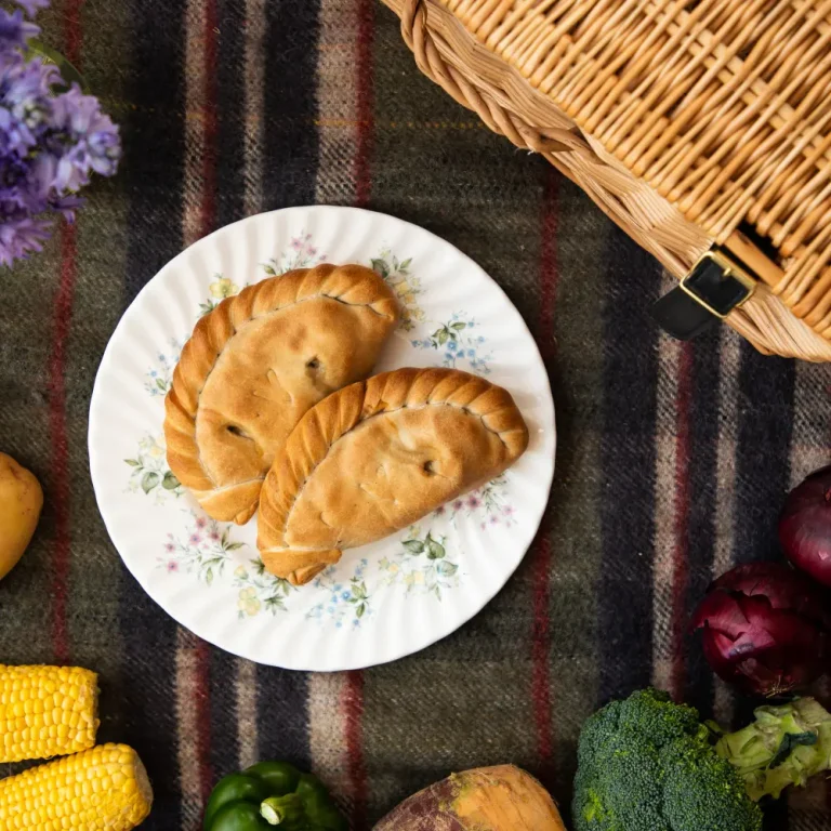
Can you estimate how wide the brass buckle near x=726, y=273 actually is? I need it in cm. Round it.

~3 cm

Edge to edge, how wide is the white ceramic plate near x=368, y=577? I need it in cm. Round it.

~27 cm

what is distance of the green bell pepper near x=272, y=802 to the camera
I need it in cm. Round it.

~80 cm

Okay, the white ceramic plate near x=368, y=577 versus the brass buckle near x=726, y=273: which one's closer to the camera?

the brass buckle

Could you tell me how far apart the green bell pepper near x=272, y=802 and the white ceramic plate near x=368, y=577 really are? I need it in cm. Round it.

~14 cm

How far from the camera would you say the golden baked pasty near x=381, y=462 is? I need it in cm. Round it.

~78 cm

